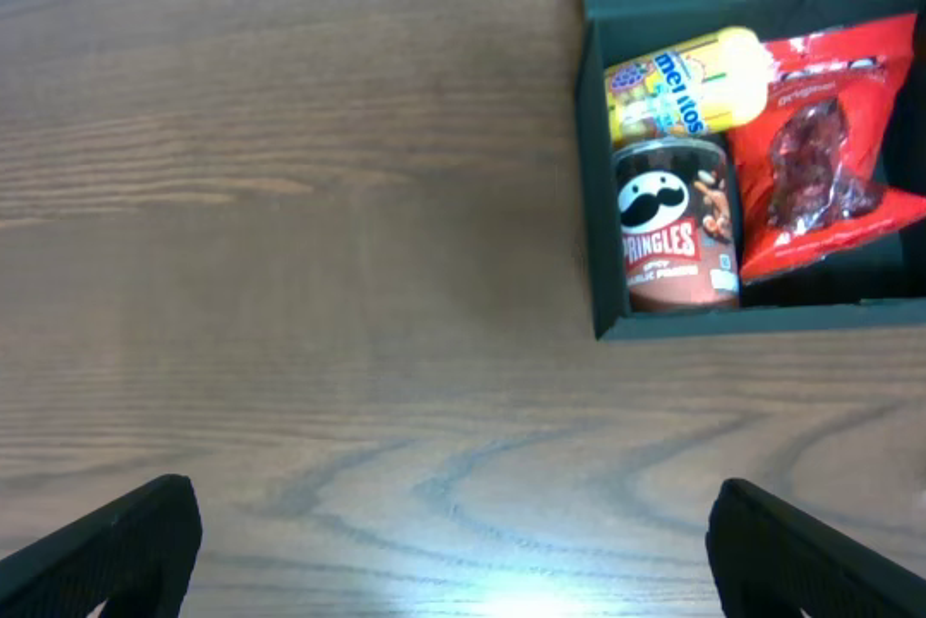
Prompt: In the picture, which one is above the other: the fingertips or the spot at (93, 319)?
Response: the spot at (93, 319)

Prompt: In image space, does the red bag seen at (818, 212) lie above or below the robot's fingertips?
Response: above

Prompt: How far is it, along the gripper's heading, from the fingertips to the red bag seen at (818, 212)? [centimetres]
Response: around 24.0 centimetres

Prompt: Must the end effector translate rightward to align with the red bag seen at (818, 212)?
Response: yes

